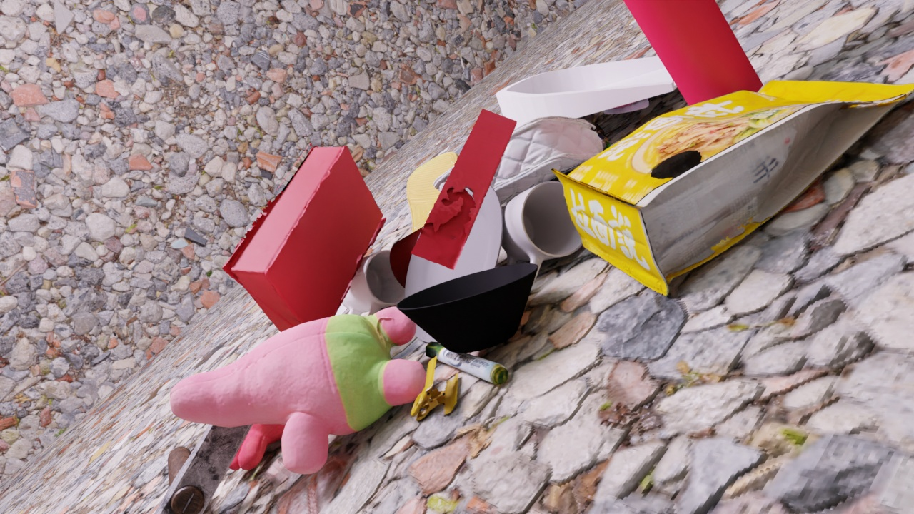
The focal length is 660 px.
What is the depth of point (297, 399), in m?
0.558
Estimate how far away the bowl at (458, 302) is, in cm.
55.6
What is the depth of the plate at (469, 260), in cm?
69.1
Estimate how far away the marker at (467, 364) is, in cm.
56.0
